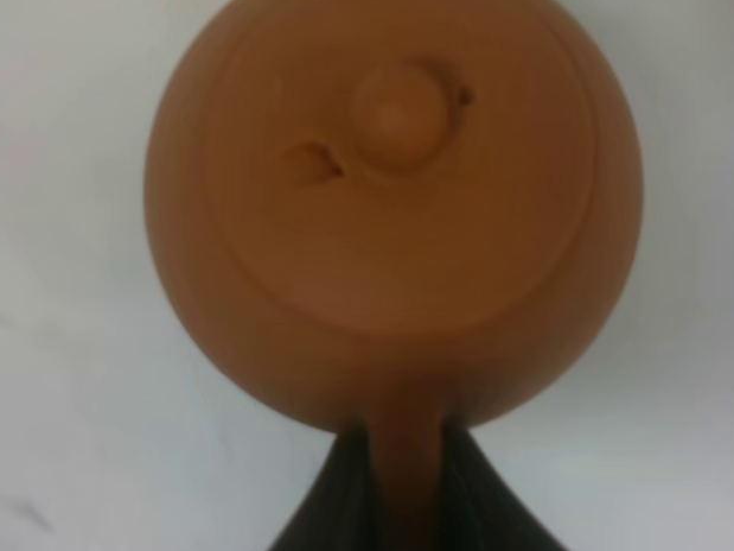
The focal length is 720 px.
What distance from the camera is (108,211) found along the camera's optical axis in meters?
0.227

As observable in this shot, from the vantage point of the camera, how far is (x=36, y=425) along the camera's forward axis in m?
0.227

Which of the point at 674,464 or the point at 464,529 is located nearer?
the point at 464,529

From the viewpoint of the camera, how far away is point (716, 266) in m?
0.221

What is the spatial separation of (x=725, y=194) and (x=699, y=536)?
0.103 meters

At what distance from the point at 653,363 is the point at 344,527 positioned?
0.529ft

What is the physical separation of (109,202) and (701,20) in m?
0.191

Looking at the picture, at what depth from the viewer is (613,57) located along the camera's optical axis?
225 millimetres

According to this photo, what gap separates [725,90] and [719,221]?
4.0 cm

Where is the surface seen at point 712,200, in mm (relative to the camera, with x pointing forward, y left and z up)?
(221, -105, 23)

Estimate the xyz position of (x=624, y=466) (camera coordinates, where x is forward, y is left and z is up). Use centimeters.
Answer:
(22.0, -7.8, -5.8)

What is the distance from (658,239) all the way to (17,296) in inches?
7.82

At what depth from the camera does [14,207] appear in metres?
0.229

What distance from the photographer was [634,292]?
0.727 feet

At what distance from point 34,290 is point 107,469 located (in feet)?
0.197

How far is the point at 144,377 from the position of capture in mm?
226

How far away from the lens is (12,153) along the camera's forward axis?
22.9 centimetres

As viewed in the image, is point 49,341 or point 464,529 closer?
point 464,529

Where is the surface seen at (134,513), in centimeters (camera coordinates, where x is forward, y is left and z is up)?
(22.5, 7.2, -7.3)

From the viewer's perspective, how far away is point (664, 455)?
21.9cm
